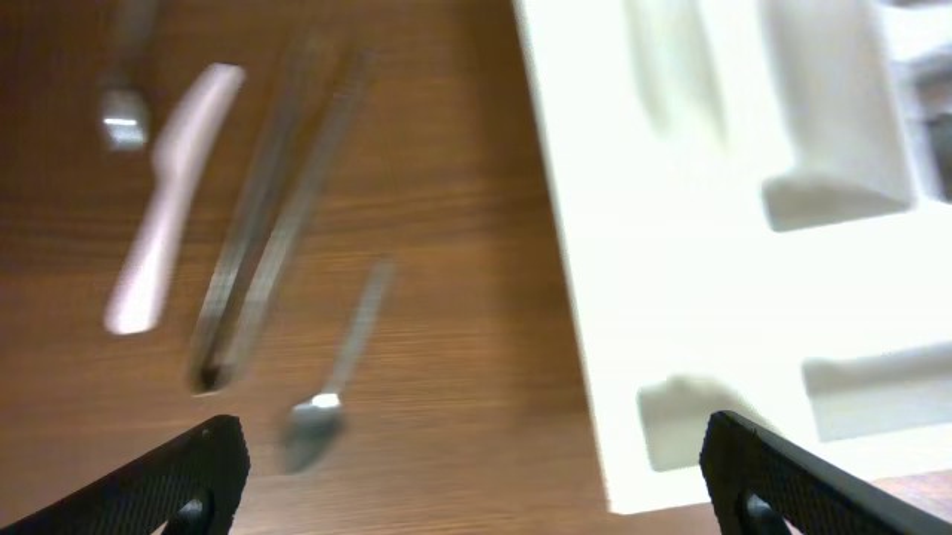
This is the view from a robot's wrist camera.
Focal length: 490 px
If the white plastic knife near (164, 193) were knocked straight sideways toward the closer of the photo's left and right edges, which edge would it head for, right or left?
left
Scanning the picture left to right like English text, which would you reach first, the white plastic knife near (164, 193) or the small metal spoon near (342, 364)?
the white plastic knife
